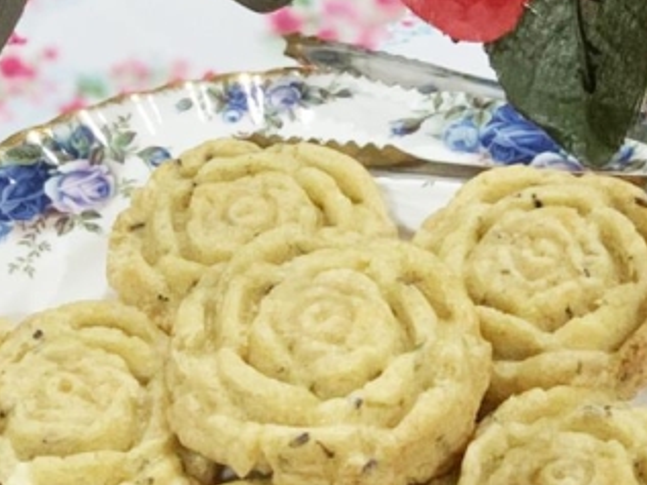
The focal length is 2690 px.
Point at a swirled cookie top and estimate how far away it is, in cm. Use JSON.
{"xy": [327, 363], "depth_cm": 60.6}
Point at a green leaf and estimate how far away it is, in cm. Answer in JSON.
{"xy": [590, 51], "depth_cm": 60.0}
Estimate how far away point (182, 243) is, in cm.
67.5
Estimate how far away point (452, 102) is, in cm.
73.6
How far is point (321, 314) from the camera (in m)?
0.62
